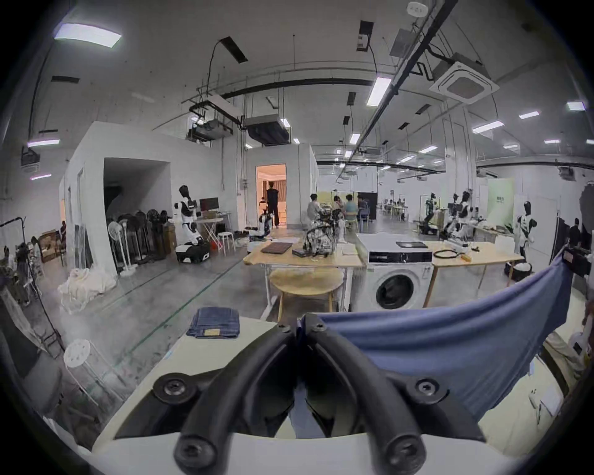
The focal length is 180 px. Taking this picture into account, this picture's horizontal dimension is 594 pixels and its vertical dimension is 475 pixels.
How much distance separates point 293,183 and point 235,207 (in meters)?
2.137

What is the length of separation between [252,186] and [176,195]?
2.870 m

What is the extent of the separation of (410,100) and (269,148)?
19.122 feet

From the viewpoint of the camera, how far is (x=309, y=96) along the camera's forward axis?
17.488ft

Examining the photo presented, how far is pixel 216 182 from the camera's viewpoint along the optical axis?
215.89 inches

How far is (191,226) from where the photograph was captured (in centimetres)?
312.2

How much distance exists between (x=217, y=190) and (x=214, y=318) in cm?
565.5

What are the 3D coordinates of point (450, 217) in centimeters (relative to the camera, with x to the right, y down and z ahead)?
(445.7, -59.3, 382.8)

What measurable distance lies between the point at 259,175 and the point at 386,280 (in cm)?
627.0

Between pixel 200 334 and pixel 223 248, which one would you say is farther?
pixel 223 248

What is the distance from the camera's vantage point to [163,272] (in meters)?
2.648

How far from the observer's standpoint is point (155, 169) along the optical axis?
3.599 meters

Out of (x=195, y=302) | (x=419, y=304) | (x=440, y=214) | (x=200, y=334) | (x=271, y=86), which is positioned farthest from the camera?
(x=440, y=214)

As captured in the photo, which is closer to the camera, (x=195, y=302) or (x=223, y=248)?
(x=195, y=302)

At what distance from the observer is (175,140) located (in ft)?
11.596

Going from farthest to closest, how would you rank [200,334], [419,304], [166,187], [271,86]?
[166,187]
[271,86]
[419,304]
[200,334]

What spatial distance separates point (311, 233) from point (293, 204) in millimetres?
4731

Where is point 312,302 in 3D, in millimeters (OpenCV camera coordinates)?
(173, 769, 1991)

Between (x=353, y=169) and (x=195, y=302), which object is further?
(x=353, y=169)

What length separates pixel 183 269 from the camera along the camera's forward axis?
2.849m

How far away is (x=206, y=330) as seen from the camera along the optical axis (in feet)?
2.407

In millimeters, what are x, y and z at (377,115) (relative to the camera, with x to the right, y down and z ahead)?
(2276, -3502, 3895)

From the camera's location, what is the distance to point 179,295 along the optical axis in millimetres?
2023
